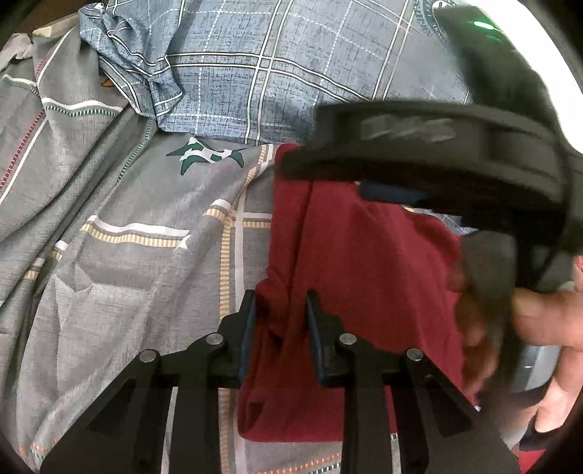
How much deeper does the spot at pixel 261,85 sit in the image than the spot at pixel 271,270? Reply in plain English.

By about 3.2 inches.

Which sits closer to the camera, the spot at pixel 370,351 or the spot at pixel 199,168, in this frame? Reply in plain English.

That would be the spot at pixel 370,351.

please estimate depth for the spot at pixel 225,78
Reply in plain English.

Roughly 8.4 inches from the viewpoint.

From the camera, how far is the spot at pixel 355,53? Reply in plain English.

7.8 inches or so.

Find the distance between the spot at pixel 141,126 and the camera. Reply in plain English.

I'd say 7.9 inches.

